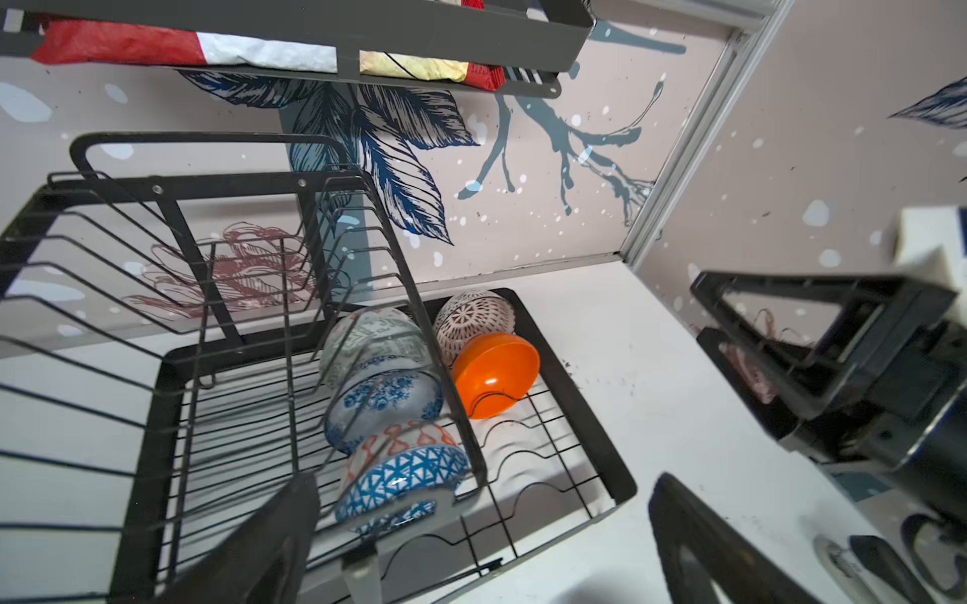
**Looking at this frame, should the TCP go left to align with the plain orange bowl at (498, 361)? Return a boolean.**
false

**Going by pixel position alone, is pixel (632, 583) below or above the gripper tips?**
In the photo, pixel (632, 583) is below the gripper tips.

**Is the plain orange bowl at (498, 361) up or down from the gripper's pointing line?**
Go down.

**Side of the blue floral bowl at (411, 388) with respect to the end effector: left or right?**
Left!

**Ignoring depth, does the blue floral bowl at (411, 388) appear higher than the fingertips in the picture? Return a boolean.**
True.

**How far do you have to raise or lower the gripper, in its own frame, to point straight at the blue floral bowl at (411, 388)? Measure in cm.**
The gripper should go 14.7 centimeters down.

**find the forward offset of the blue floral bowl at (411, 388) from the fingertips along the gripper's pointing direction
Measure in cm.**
20.8 centimeters along the approach axis.

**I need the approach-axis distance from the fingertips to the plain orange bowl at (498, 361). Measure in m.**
Roughly 0.266 meters.

